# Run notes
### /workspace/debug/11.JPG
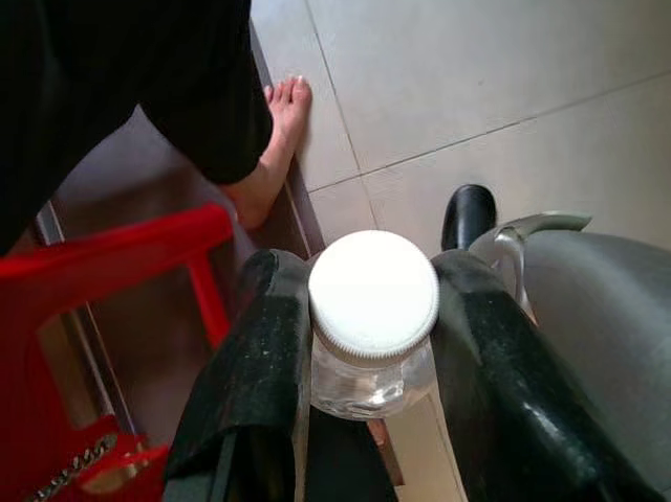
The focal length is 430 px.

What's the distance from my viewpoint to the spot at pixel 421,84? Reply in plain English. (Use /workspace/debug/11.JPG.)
Its depth is about 644 mm.
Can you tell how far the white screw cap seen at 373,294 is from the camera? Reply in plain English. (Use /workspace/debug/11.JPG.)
86 mm or so.
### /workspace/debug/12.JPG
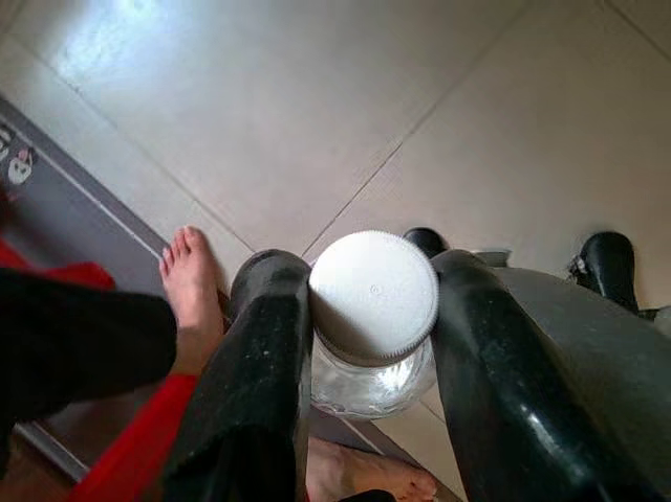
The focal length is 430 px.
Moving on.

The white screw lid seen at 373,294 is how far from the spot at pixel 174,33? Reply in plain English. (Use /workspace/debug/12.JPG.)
They're about 709 mm apart.
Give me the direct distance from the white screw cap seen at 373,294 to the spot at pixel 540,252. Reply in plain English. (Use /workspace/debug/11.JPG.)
They're about 204 mm apart.
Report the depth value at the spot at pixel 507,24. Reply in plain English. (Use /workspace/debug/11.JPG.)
The camera is 615 mm from the spot at pixel 507,24.
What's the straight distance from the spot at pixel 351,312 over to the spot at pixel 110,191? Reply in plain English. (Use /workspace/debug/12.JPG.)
I get 742 mm.
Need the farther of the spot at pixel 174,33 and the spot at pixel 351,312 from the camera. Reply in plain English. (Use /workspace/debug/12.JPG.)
The spot at pixel 174,33 is the farther one.
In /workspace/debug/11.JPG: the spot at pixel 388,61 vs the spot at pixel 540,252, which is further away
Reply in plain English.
The spot at pixel 388,61 sits farther back.
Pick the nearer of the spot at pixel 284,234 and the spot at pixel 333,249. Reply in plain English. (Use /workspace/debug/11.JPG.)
It's the spot at pixel 333,249.
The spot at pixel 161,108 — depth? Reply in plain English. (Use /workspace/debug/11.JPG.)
Estimated at 318 mm.
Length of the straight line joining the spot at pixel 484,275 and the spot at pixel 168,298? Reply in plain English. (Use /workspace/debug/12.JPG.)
It comes to 723 mm.
